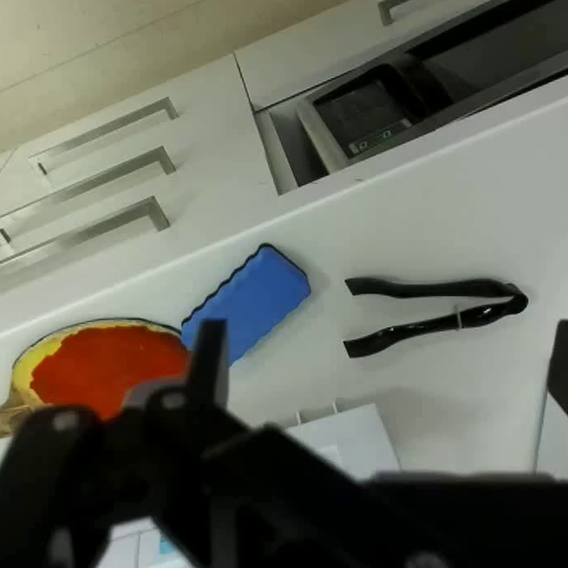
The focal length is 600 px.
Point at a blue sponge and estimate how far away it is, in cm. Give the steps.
Pixel: (265, 288)
Endpoints: (221, 284), (267, 333)
Apparent size = sqrt((267 - 221)^2 + (333 - 284)^2) = 67 px
Physical size ≈ 5.7 cm
Depth = focal length * physical size / apparent size = 600 * 5.7 / 67 = 51.0 cm
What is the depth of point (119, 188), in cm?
71.1
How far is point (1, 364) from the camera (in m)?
0.502
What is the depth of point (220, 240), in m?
0.473
